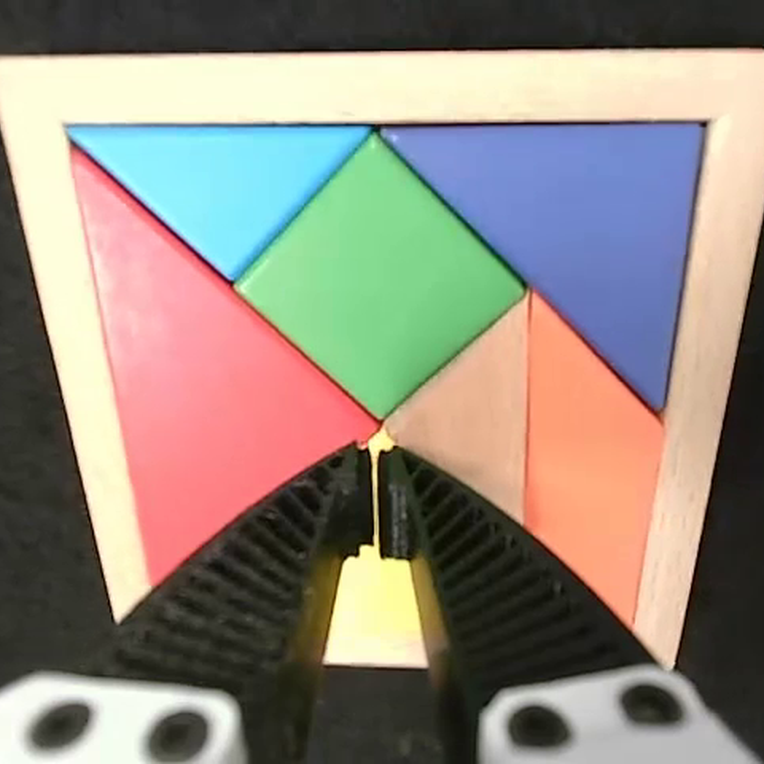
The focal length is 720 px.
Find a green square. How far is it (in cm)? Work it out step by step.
Location: (376, 282)
Endpoints: (304, 209), (450, 356)
Size in the image = sqrt((450 - 304)**2 + (356 - 209)**2) = 207 px
Real size ~ 3.5 cm
Distance from the camera = focal length * real size / size in the image = 720 * 3.5 / 207 = 12.2 cm
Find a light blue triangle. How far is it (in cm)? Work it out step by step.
Location: (228, 183)
Endpoints: (217, 269), (218, 126)
Size in the image = sqrt((218 - 217)**2 + (269 - 126)**2) = 143 px
Real size ~ 2.3 cm
Distance from the camera = focal length * real size / size in the image = 720 * 2.3 / 143 = 11.6 cm
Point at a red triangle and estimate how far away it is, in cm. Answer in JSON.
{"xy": [228, 413], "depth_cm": 13.7}
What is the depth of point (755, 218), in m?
0.119
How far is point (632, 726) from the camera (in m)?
0.076
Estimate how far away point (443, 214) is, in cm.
11.9
